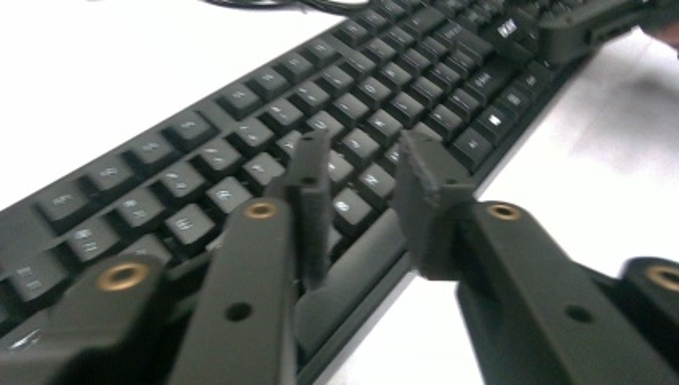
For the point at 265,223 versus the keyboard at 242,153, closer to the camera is the point at 265,223.
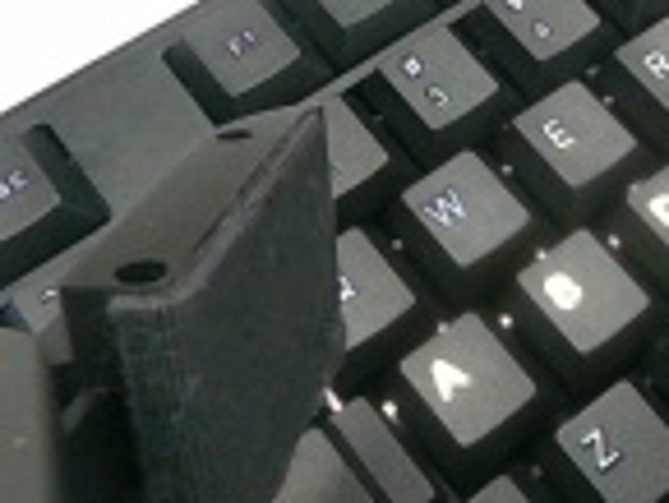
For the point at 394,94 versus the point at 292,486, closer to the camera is the point at 292,486.
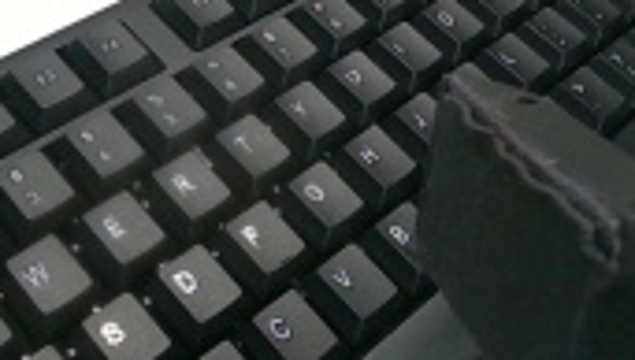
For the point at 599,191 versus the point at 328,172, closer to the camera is the point at 599,191.
